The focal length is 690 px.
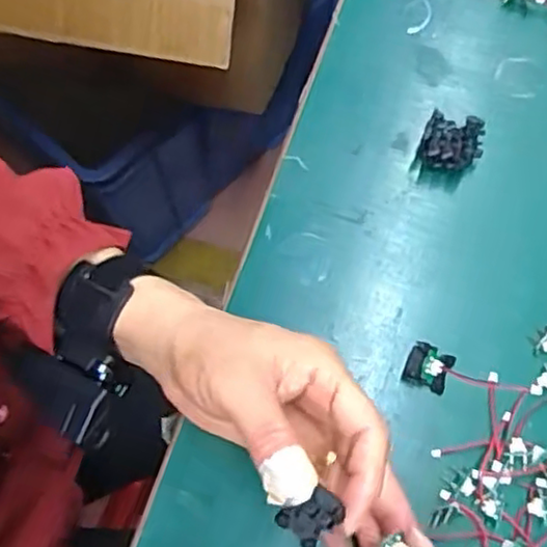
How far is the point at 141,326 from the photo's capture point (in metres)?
0.336

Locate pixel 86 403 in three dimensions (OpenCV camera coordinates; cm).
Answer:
(-9.3, 6.5, 34.6)

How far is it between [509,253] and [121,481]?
1.245 feet

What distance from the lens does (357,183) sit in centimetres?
39.4

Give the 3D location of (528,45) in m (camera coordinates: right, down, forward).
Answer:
(0.156, -0.139, 0.415)

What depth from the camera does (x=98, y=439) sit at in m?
0.348

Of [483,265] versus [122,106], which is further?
[122,106]

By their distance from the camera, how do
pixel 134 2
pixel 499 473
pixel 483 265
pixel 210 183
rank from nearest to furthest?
1. pixel 499 473
2. pixel 483 265
3. pixel 134 2
4. pixel 210 183

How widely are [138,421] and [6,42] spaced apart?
531mm

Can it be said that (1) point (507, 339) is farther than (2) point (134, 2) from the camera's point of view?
No

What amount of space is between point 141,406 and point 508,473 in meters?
0.320

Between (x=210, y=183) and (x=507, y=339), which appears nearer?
(x=507, y=339)

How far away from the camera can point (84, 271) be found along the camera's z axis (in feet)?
1.147

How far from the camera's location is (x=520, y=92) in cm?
40.8

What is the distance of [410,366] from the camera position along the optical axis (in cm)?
35.3

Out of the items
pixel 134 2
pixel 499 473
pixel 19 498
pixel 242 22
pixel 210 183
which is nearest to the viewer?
pixel 499 473

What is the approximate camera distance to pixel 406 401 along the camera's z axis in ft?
1.187

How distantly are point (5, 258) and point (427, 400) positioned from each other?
0.230m

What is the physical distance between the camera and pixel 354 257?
38.0 cm

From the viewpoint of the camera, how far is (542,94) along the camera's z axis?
40.8 centimetres

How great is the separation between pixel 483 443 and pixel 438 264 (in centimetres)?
9.8

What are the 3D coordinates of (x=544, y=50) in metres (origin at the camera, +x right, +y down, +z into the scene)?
(0.165, -0.136, 0.414)

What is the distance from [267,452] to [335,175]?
18.0 cm
